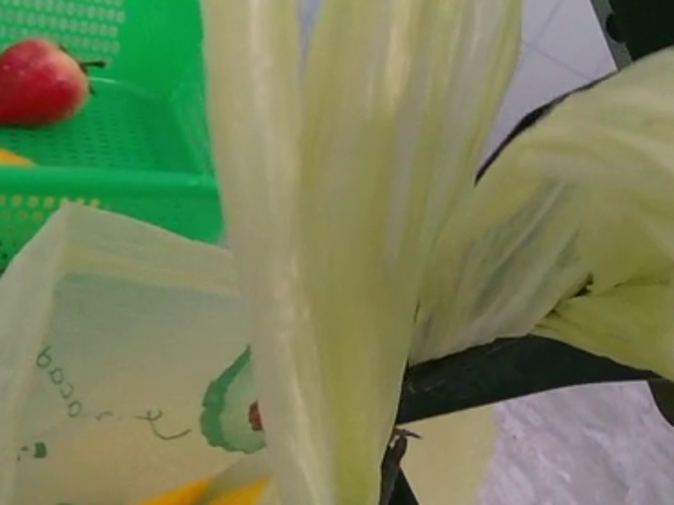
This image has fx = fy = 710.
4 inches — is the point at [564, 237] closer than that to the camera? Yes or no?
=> Yes
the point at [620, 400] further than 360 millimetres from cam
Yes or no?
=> Yes
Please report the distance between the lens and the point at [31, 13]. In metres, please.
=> 0.497 metres
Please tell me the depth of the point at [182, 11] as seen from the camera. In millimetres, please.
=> 524 millimetres
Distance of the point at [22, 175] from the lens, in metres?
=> 0.316 metres
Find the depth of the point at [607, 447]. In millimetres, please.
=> 479 millimetres
